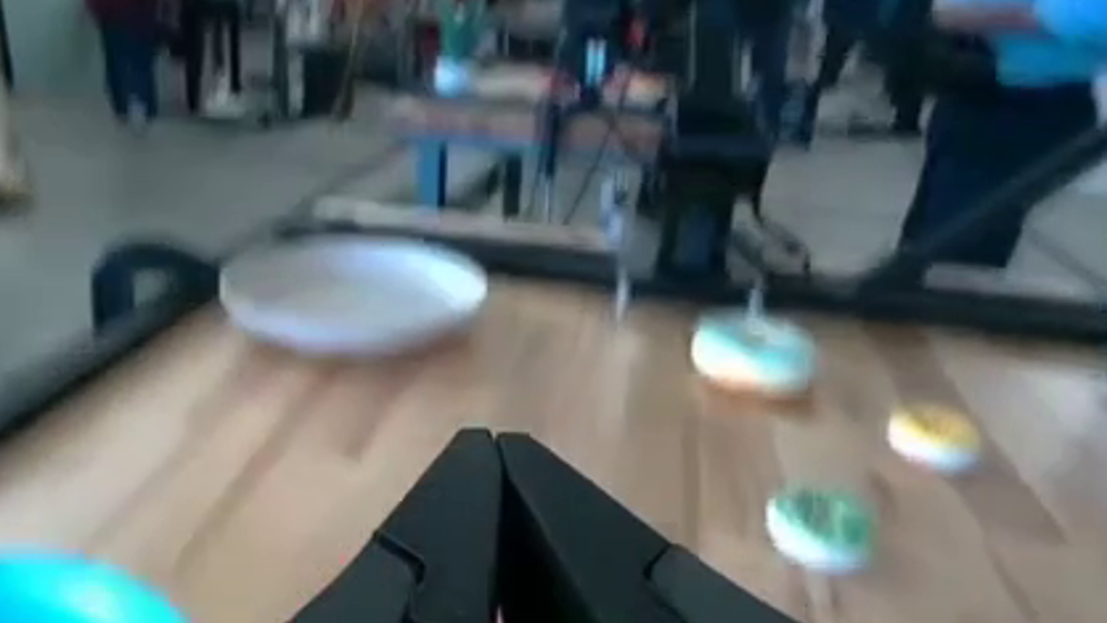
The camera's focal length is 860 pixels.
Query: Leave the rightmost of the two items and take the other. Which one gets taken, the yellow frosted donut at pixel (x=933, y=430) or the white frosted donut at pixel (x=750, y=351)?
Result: The white frosted donut.
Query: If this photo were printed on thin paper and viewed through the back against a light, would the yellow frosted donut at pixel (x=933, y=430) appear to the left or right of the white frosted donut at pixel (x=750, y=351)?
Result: Left.
